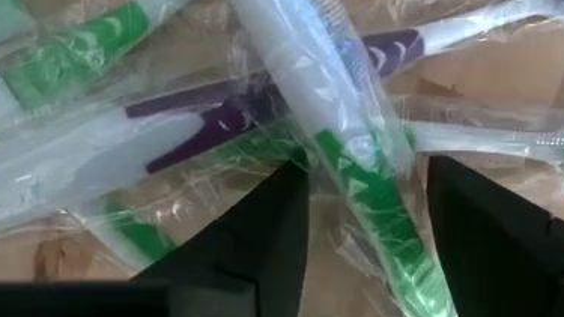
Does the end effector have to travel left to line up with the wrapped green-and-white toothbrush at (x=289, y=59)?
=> yes
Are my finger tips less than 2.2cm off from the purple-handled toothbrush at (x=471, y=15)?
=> no
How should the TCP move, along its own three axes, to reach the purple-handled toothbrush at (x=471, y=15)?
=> right by 2.2cm; up by 3.2cm; forward by 1.5cm
